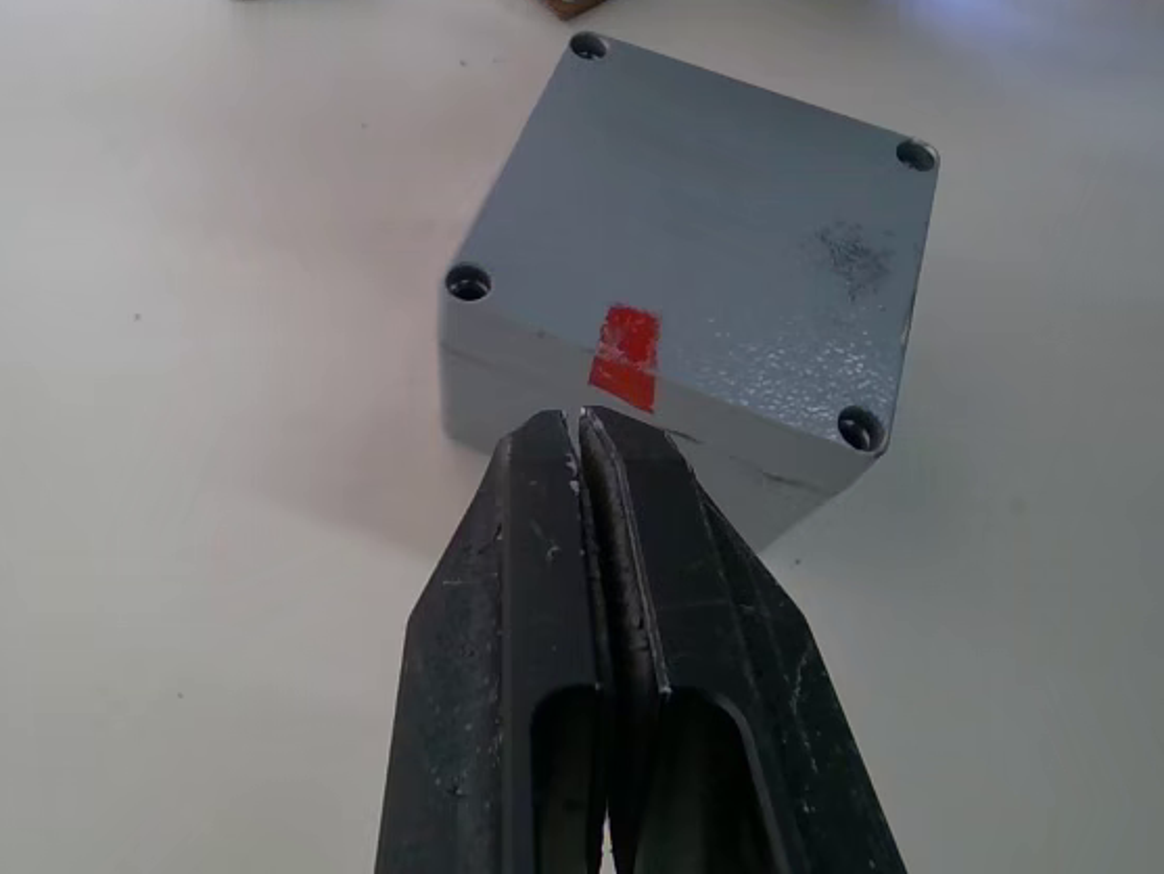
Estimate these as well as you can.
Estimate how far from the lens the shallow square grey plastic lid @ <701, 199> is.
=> 14.2 cm
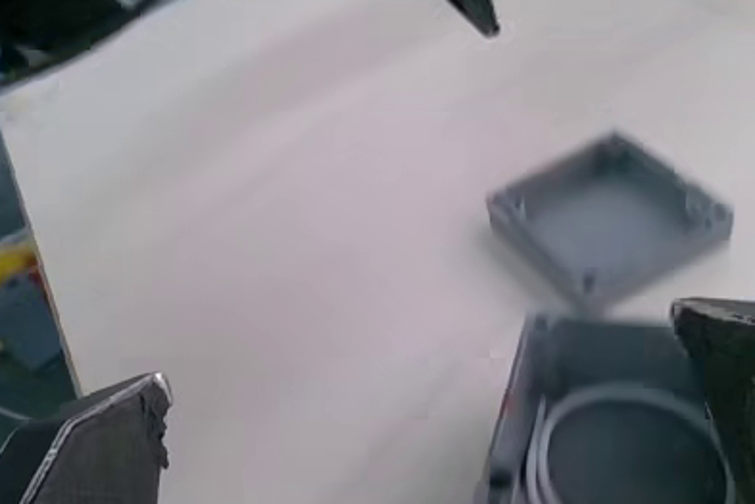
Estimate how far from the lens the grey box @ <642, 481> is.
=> 23.0 cm
